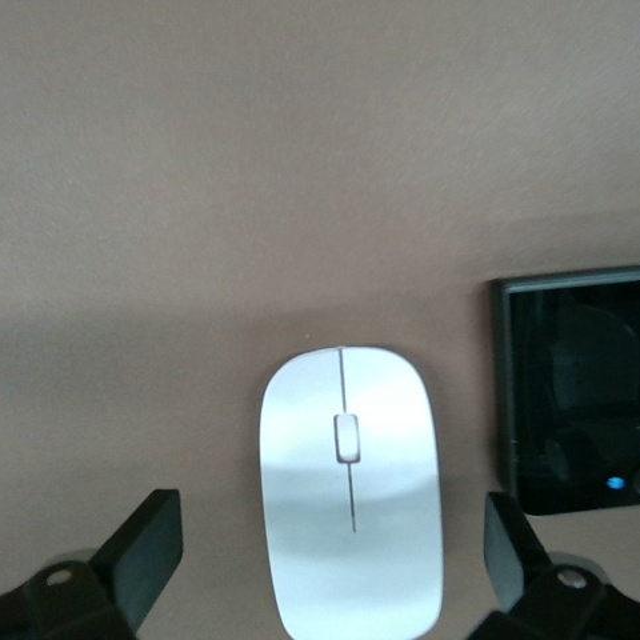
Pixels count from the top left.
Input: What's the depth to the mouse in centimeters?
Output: From the lens, the mouse is about 16.2 cm away.
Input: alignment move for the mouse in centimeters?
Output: Lining up the fingers on the mouse means moving them 0.6 cm to the right and 1.1 cm up.
